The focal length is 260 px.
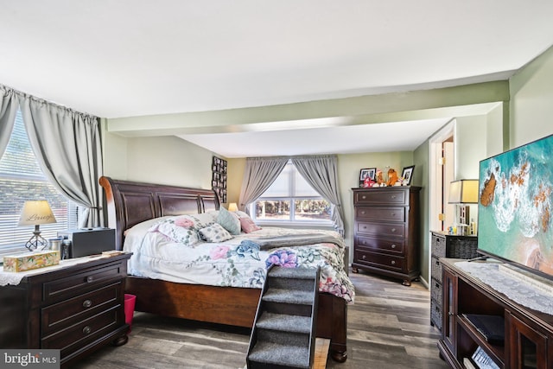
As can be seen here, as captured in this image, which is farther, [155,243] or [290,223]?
[290,223]

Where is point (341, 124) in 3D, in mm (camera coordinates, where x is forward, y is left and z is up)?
(2711, -679, 621)

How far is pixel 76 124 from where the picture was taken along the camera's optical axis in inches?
109

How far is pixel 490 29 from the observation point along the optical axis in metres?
1.46

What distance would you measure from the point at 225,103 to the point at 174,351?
2325mm

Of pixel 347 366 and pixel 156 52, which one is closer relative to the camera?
pixel 156 52

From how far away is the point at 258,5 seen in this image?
1274 mm

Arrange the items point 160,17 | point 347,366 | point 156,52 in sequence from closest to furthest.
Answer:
point 160,17 → point 156,52 → point 347,366

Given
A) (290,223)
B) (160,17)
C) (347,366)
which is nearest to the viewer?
(160,17)

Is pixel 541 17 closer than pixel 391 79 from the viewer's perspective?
Yes

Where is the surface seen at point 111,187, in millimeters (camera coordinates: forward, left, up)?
(2906, 1837, -29)

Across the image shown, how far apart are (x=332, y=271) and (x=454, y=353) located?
3.26 ft

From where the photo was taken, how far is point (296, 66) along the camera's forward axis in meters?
1.89

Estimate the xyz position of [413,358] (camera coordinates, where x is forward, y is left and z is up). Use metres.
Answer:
(2.15, -1.13, -1.43)

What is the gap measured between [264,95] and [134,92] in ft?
3.86

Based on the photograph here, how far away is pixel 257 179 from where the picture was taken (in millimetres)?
5688

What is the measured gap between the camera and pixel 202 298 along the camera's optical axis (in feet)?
8.43

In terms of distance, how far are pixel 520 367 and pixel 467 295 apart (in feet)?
2.18

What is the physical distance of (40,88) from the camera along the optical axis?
2.26 m

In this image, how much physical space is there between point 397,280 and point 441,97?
3.14m

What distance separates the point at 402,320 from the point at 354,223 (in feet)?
7.04

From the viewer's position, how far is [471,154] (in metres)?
2.65

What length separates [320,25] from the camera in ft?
4.68
